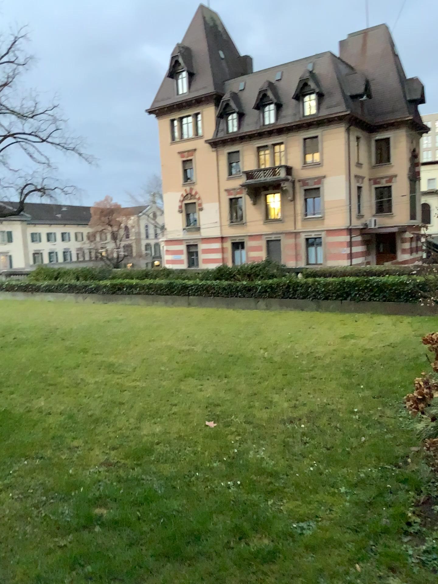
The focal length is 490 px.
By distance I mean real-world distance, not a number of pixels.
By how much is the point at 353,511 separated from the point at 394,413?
5.20ft

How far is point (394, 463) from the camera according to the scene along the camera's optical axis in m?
3.17

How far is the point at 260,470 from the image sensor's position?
128 inches

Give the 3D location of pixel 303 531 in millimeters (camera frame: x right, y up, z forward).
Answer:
(440, -1267, 2504)

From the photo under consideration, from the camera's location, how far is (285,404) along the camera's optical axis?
4.49m

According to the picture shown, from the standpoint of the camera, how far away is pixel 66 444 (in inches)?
153

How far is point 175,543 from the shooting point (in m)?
2.50

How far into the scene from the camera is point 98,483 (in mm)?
3199

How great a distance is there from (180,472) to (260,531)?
2.90ft

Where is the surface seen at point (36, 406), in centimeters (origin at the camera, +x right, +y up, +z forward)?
(-182, -121, 487)

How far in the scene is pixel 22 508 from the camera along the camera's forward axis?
295 cm

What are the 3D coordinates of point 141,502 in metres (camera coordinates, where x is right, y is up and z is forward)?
(-0.46, -1.30, 2.93)

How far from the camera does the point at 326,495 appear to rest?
2.83 metres

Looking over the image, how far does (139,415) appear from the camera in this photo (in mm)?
4445
